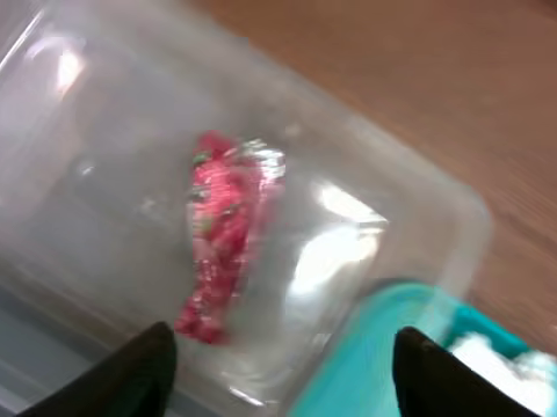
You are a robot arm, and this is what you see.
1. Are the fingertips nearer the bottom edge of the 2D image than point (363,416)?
no
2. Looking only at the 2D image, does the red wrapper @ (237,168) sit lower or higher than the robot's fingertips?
higher
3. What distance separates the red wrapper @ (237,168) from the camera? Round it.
~25cm
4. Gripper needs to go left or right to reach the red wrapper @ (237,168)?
left
